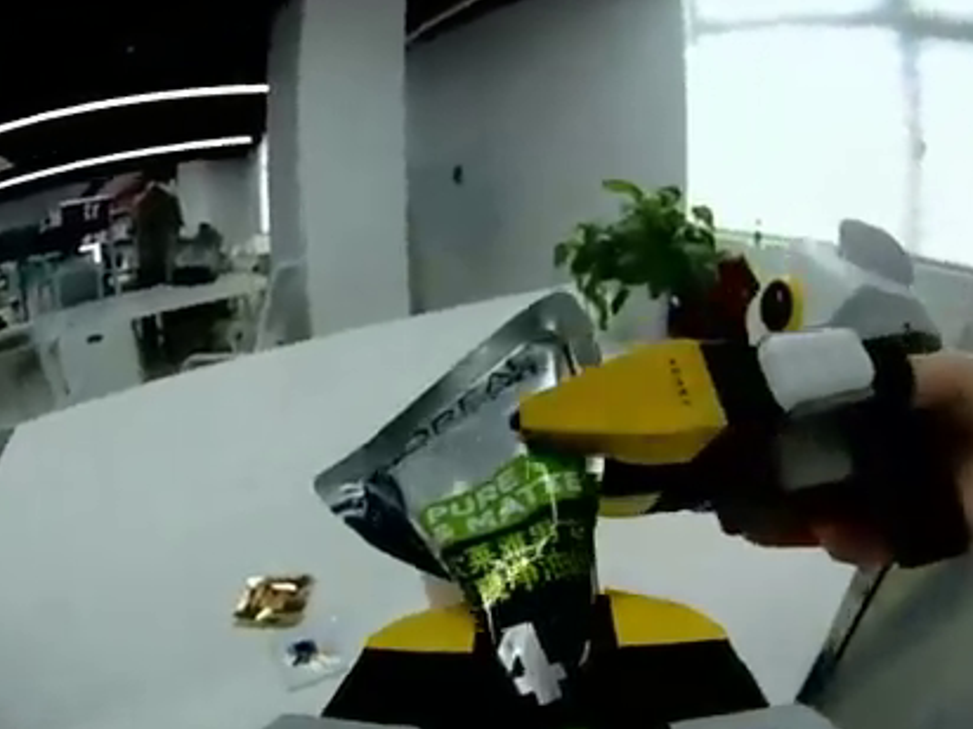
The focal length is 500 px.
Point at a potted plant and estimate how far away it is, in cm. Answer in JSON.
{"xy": [657, 251], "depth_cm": 98.2}
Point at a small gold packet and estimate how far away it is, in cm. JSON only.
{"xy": [275, 602], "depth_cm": 34.6}
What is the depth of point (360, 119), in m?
2.61
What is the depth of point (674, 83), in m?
2.29
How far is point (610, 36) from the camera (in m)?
2.43
